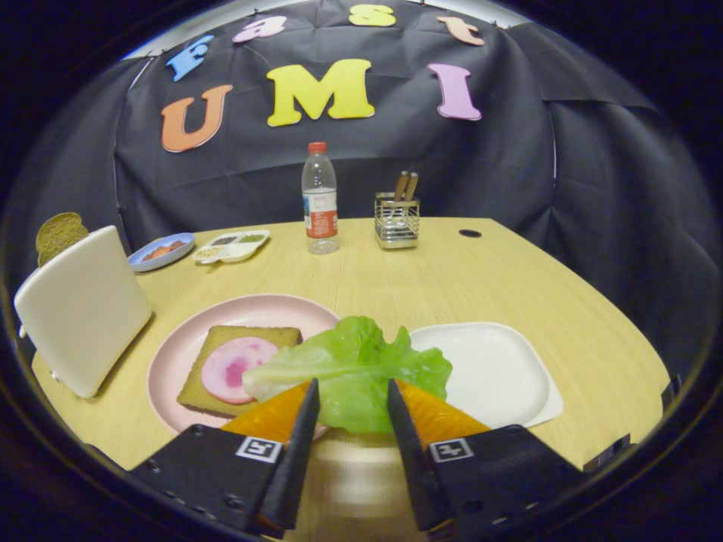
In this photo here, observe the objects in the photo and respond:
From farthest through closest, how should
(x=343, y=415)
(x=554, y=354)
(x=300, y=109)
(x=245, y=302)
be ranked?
(x=300, y=109)
(x=245, y=302)
(x=554, y=354)
(x=343, y=415)

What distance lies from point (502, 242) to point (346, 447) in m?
0.540

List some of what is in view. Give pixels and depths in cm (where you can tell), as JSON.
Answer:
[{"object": "small divided white dish", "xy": [233, 246], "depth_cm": 46.9}, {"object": "white toaster", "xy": [82, 309]}, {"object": "white tray", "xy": [500, 373], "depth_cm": 17.5}, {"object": "water bottle", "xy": [320, 199]}, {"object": "blue dish", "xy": [161, 251], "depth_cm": 45.6}, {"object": "brown bread slice", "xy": [59, 233]}]

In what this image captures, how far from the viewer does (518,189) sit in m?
0.701

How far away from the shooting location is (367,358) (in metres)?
0.158

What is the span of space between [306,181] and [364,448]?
435 millimetres

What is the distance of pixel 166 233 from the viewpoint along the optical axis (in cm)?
71.7

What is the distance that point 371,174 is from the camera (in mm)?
726

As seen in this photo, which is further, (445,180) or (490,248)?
(445,180)

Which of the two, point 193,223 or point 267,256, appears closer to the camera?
point 267,256

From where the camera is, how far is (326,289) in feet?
1.107

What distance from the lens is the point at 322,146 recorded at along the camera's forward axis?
0.371 m

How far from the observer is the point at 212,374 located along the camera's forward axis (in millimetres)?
155

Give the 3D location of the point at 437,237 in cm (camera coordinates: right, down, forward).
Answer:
(17.1, -8.7, 52.2)

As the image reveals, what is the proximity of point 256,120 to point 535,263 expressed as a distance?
0.922 meters

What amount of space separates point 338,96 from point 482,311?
0.817 m

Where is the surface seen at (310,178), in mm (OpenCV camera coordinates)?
(-89, -187, 390)

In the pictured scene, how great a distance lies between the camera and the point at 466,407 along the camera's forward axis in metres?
0.149
